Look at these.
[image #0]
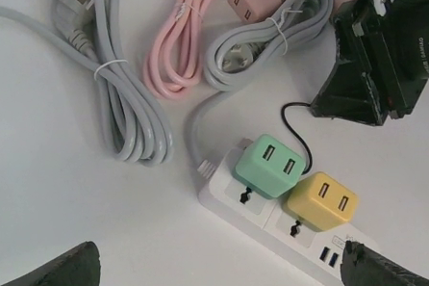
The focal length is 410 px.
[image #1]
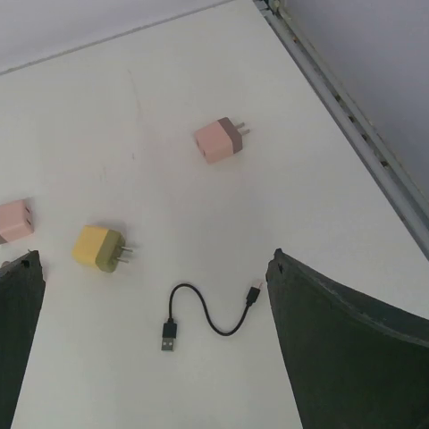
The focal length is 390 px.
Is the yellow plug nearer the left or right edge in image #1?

Left

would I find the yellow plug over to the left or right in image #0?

Right

